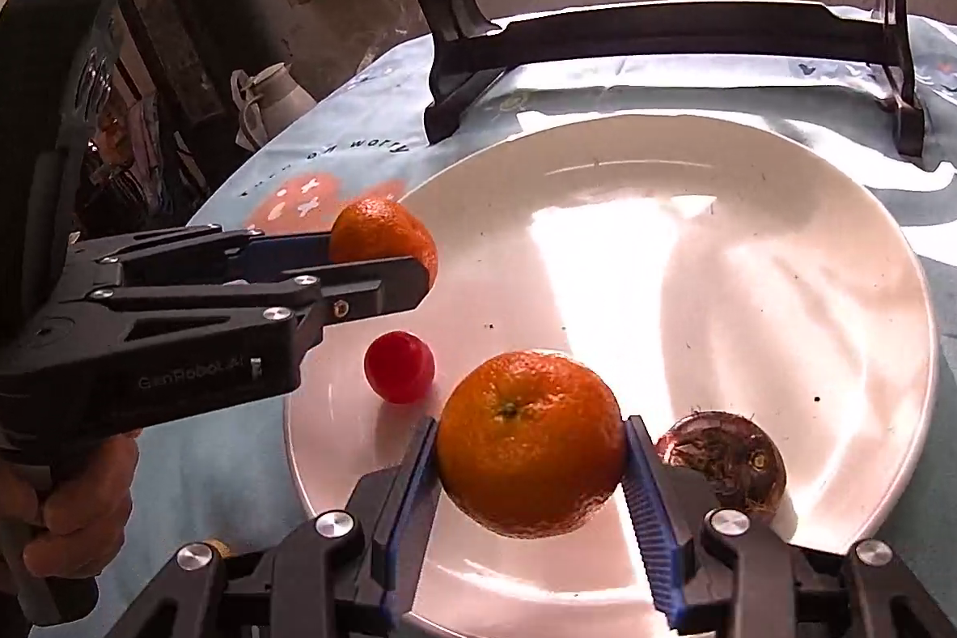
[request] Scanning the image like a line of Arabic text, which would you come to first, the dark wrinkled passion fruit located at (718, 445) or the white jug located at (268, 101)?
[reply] The dark wrinkled passion fruit.
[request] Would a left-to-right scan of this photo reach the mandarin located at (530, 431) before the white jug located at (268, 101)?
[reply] No.
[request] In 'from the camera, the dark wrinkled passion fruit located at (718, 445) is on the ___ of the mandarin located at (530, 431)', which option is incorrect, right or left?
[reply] Left.
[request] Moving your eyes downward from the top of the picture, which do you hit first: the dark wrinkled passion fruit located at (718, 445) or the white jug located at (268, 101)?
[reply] The white jug.
